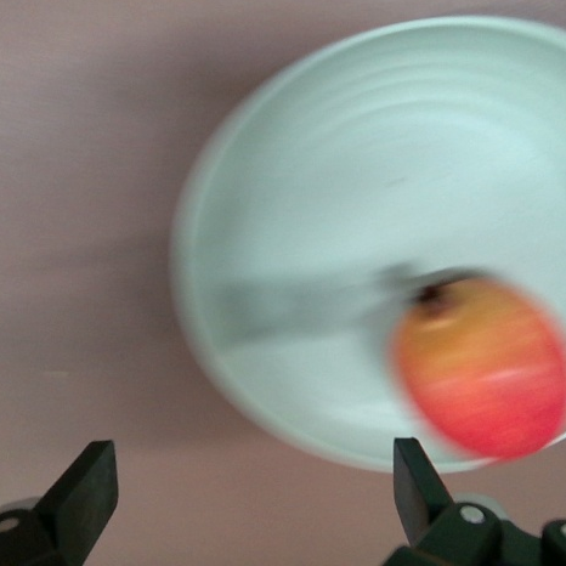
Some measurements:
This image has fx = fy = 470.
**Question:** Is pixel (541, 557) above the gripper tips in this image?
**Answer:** No.

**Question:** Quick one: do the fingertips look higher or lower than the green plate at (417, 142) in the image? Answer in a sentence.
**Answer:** The fingertips are lower in the image.

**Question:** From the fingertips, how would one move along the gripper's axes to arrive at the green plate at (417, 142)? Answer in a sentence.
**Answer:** Go 6.8 centimeters right, 11.2 centimeters up and 5.2 centimeters forward.

